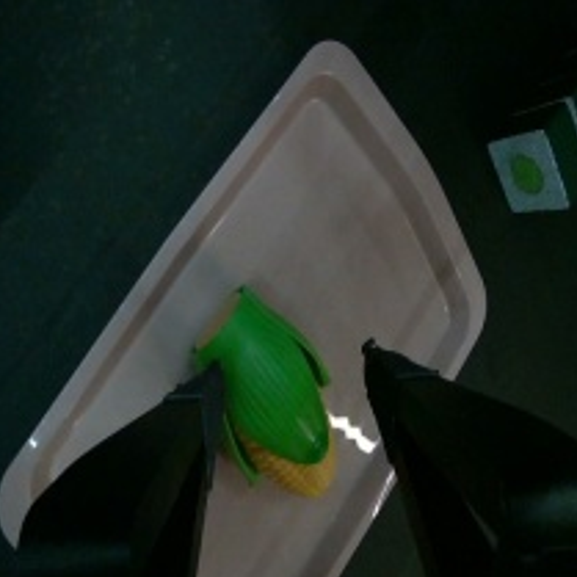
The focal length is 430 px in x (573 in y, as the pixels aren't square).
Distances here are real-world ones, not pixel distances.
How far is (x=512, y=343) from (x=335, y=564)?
0.455ft

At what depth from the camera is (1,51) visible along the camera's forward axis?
157mm

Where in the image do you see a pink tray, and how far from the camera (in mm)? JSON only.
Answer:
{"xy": [346, 186], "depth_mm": 208}

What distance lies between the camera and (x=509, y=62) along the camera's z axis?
0.23m

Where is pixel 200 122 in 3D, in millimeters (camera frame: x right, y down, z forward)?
(-37, -52, 182)

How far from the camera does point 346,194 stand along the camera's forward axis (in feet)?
0.68

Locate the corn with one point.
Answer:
[277, 396]

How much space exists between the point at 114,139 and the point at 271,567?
166 millimetres

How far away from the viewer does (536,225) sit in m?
0.25

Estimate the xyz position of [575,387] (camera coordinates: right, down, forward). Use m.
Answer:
(0.182, 0.047, 0.272)

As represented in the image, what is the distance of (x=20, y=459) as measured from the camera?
0.16m

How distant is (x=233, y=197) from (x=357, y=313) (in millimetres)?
75

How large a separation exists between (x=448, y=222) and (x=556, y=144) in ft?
0.18

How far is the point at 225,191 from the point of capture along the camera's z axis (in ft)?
0.59

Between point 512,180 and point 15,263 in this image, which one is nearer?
point 15,263

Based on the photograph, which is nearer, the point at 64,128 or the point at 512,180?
the point at 64,128

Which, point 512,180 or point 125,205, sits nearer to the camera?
point 125,205

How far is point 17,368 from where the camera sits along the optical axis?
16.8 cm

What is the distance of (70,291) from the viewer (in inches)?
6.75
